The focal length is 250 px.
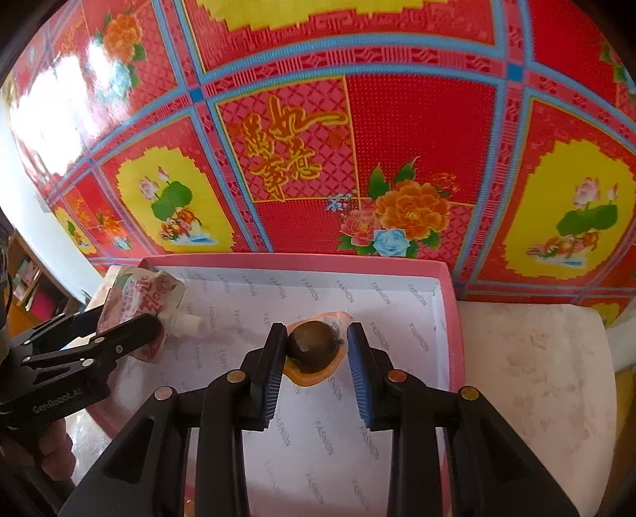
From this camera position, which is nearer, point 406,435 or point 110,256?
point 406,435

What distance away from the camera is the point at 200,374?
6.11 inches

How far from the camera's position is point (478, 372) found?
123mm

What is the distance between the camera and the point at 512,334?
131mm

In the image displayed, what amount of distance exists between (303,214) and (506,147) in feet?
0.39

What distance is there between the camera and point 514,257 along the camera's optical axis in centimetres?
12.3

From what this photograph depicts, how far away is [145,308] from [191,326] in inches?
1.45

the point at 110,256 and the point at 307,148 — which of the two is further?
the point at 110,256

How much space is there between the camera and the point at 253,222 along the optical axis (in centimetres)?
15.8

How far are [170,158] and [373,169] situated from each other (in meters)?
0.12

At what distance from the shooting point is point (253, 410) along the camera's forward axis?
61mm

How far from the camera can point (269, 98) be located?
91 mm

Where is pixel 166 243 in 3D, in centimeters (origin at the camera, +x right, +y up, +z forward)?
(-14.7, 2.2, 20.2)

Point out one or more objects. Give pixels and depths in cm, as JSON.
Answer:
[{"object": "small orange packet", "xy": [316, 350], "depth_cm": 10.5}]

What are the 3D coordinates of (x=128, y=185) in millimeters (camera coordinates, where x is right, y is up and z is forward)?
(-158, 67, 149)

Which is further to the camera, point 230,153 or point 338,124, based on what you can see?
point 230,153

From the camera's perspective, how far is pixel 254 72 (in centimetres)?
8.1

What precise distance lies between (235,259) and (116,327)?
108 millimetres
